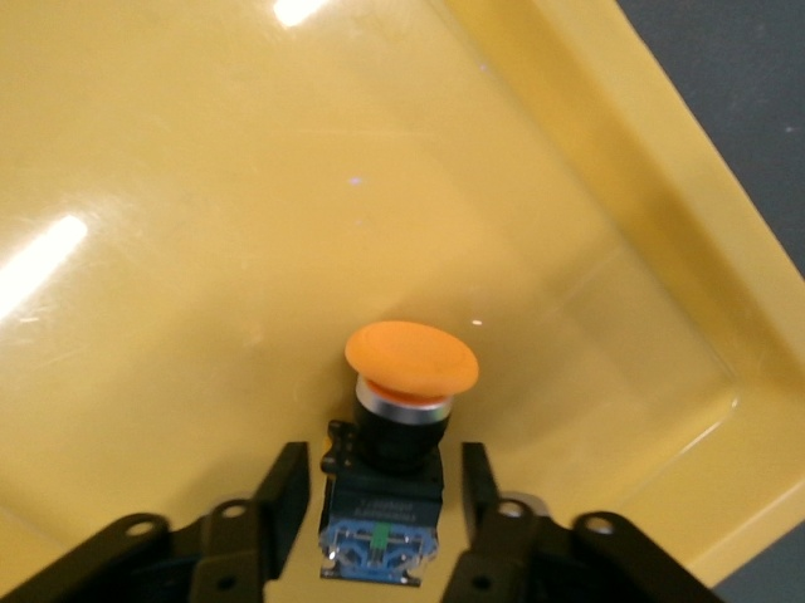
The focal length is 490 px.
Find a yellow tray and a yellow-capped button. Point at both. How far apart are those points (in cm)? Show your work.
Yellow tray: at (264, 179), depth ≈ 14.3 cm
Yellow-capped button: at (411, 358), depth ≈ 13.4 cm
Offset in the image plane ≈ 6.8 cm
Depth offset = 14.3 − 13.4 = 0.9 cm
Total distance = √(offset in the image plane² + depth offset²) = √(6.8² + 0.9²) = 6.9 cm
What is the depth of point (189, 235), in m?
0.146
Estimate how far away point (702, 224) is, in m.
0.137
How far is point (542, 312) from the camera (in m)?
0.161
